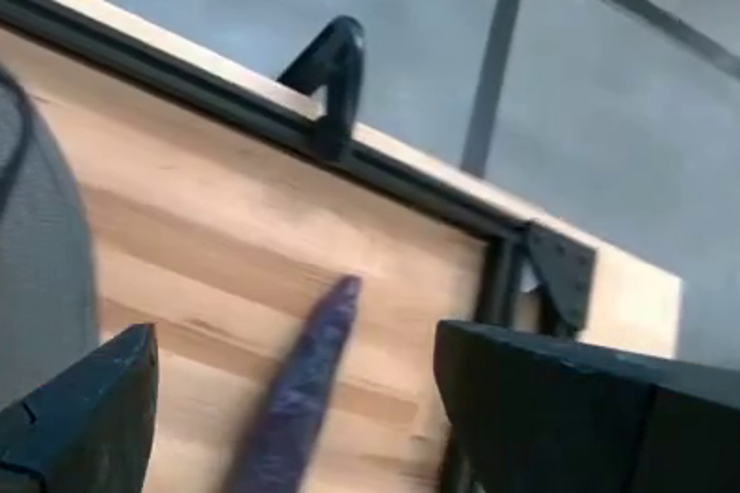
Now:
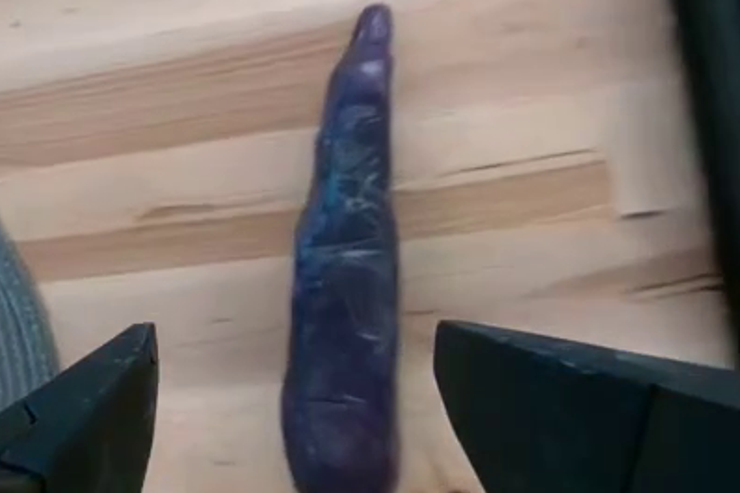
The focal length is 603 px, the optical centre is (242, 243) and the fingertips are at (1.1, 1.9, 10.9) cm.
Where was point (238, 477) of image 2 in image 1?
out of view
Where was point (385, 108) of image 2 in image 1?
[346, 335]
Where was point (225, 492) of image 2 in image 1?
out of view
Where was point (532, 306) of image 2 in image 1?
[358, 463]
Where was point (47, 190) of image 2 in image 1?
[135, 274]
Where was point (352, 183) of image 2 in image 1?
[320, 366]
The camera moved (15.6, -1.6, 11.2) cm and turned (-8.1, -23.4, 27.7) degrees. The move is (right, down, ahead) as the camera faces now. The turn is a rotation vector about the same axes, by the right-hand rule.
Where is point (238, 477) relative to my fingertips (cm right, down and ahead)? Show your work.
In image 1: out of view, so can't triangulate
Depth by eye ≈ 21.5 cm
Right of the camera = (x − centre x) × depth / focal length = (238 − 242) × 21.5 / 603 = -0.1 cm
Down from the camera = (y − centre y) × depth / focal length = (477 − 243) × 21.5 / 603 = 8.3 cm
From the fingertips = (right, down, depth) − fingertips = (-0.1, 8.3, 21.5) − (1.1, 1.9, 10.9) = (-1.2, 6.4, 10.6) cm
Is that point where the fingertips would close? no
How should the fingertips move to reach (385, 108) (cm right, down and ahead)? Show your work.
In image 1: (346, 335)
Lens distortion: small
Corrected for the turn = (346, 335) rotated by (8.1, 23.4, -27.7) degrees = (642, 124)
Parallax in x = 642 − 385 = 257 px
Pixels from centre = 642 − 242 = 400 px
Depth = (focal length × move right − pixels from centre × move ahead) / parallax = (603 × 15.6 − 400 × 11.2) / 257 = (9406.8 − 4480) / 257 = 4926.8 / 257 = 19.2 cm
Right of the camera = (x − centre x) × depth / focal length = (385 − 242) × 19.2 / 603 = 4.6 cm
Down from the camera = (y − centre y) × depth / focal length = (108 − 243) × 19.2 / 603 = -4.3 cm
From the fingertips = (right, down, depth) − fingertips = (4.6, -4.3, 19.2) − (1.1, 1.9, 10.9) = (3.5, -6.2, 8.3) cm
Is that point where the fingertips would close? no
